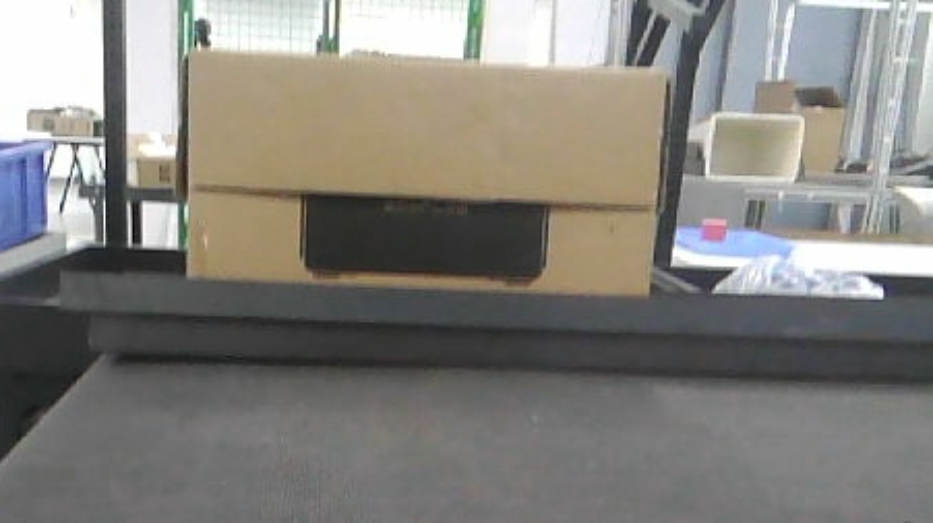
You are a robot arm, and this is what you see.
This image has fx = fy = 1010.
More than 34 centimeters wide: is that true of the cardboard box near x=389, y=170?
[A] Yes
[B] No
[B] No

I need the length of the cardboard box near x=389, y=170.
[A] 45.0 centimeters
[B] 24.8 centimeters
[A] 45.0 centimeters

How far is the cardboard box near x=389, y=170 from me, looking through this camera?
[A] 38.5 centimeters
[B] 60.9 centimeters
[C] 96.5 centimeters
[C] 96.5 centimeters

